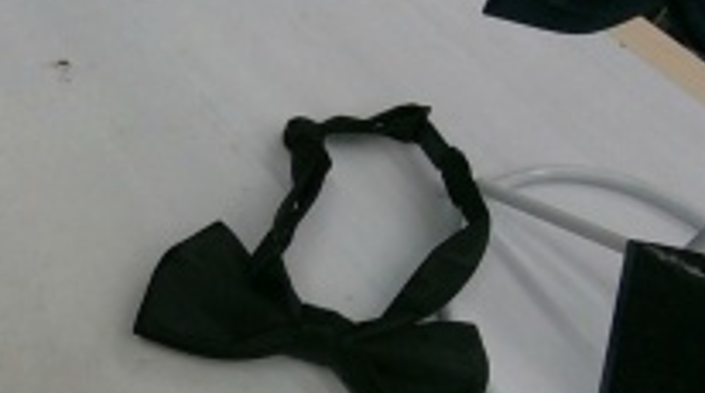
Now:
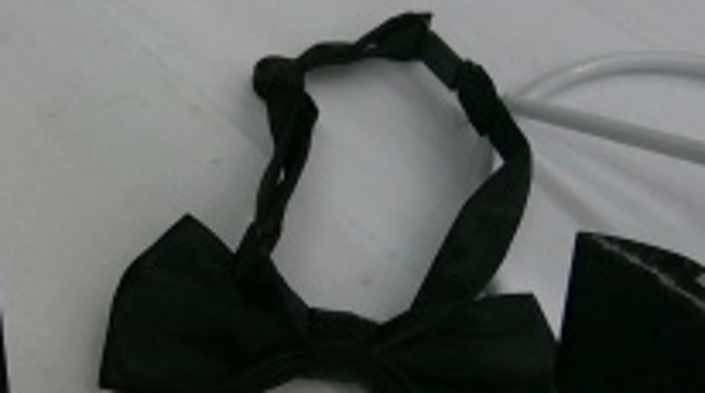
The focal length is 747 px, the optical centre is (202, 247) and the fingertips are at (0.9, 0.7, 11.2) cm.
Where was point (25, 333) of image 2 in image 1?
[77, 288]
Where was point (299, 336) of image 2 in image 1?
[293, 319]
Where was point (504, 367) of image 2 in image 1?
[444, 369]
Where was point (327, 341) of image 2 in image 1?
[314, 326]
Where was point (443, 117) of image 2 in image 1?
[427, 189]
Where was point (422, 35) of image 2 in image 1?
[420, 124]
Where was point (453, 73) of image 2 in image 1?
[440, 155]
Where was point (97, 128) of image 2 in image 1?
[156, 146]
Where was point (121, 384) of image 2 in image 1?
[151, 332]
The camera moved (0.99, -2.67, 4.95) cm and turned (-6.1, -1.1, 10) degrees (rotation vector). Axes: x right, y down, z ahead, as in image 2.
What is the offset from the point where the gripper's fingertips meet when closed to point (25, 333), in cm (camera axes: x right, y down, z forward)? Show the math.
Same point in image 1: (77, 288)
Lens distortion: small
Without the rotation = (77, 288) rotated by (6.1, 1.1, -10) degrees = (94, 229)
Shift in y = 229 - 333 = -104 px
Pixels from centre = 229 - 247 = -18 px
Depth = (focal length * move down - pixels from centre * move ahead) / shift = (747 * (-2.67) - (-18) * 4.95) / (-104) = (-1994.49 - (-89.1)) / (-104) = -1905.39 / (-104) = 18.3 cm
Right of the camera = (x - centre x) * depth / focal length = (25 - 202) * 18.3 / 747 = -4.3 cm
Down from the camera = (y - centre y) * depth / focal length = (333 - 247) * 18.3 / 747 = 2.1 cm
From the fingertips = (right, down, depth) - fingertips = (-4.3, 2.1, 18.3) - (0.9, 0.7, 11.2) = (-5.2, 1.4, 7.1) cm
Between the fingers? no
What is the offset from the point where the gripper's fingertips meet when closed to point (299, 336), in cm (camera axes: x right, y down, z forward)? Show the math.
Same point in image 1: (293, 319)
Lens distortion: small
Without the rotation = (293, 319) rotated by (6.1, 1.1, -10) degrees = (311, 222)
Shift in y = 222 - 336 = -114 px
Pixels from centre = 222 - 247 = -25 px
Depth = (focal length * move down - pixels from centre * move ahead) / shift = (747 * (-2.67) - (-25) * 4.95) / (-114) = (-1994.49 - (-123.75)) / (-114) = -1870.74 / (-114) = 16.4 cm
Right of the camera = (x - centre x) * depth / focal length = (299 - 202) * 16.4 / 747 = 2.1 cm
Down from the camera = (y - centre y) * depth / focal length = (336 - 247) * 16.4 / 747 = 2.0 cm
From the fingertips = (right, down, depth) - fingertips = (2.1, 2.0, 16.4) - (0.9, 0.7, 11.2) = (1.2, 1.3, 5.2) cm
Between the fingers? no
